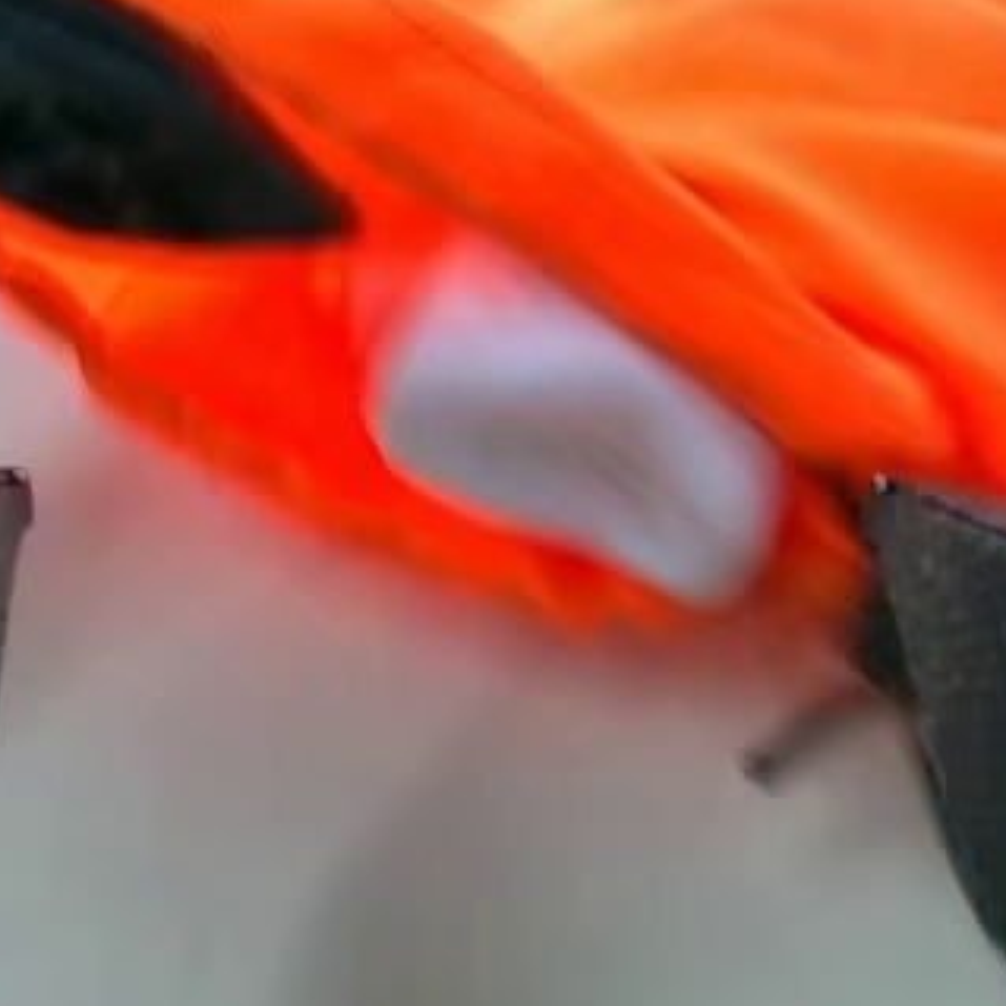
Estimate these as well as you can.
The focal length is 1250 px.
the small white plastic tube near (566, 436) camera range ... 12.0 centimetres
